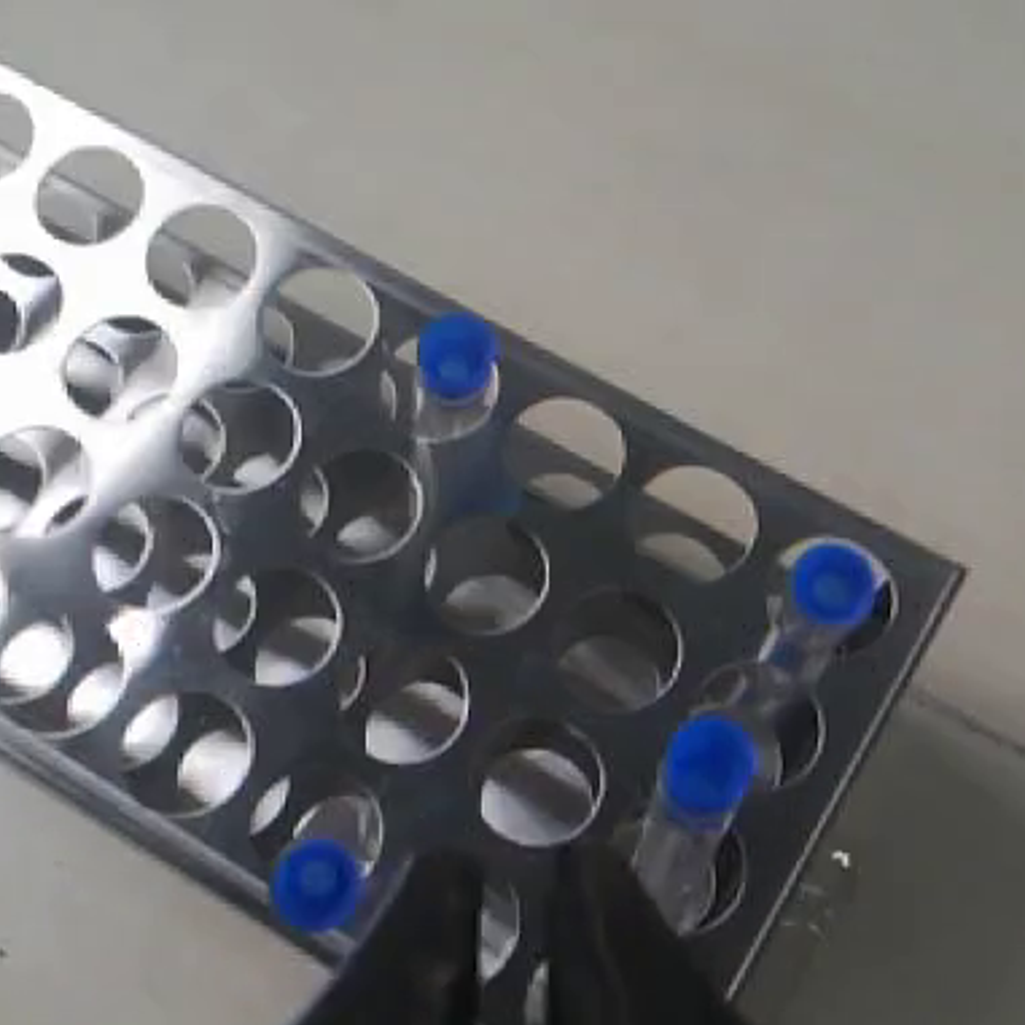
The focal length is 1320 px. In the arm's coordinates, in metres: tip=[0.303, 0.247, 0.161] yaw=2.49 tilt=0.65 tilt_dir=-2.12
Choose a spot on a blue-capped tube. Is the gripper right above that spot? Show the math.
Blue-capped tube: pixel (708, 768)
Going straight down, the gripper lands at: (563, 966)
Offset right in the picture ≈ 0.022 m
Offset up in the picture ≈ 0.024 m
Picture right, in the arm's axes = (cos(yaw), sin(yaw)) = (cos(2.49), sin(2.49)) = (-0.795, 0.606)
Picture up, in the arm's axes = (-sin(yaw), cos(yaw)) = (-0.606, -0.795)
Move = offset right × picture right + offset up × picture up = 0.022 × (-0.795, 0.606) + 0.024 × (-0.606, -0.795) = (-0.032, -0.006) m
Target = tip + move = (0.303, 0.247) + (-0.032, -0.006) = (0.271, 0.241) m
Length of the move = √((-0.032)² + (-0.006)²) = 0.033 m
Lined up (within 0.02 m)? 0.033 ≥ 0.02, so no
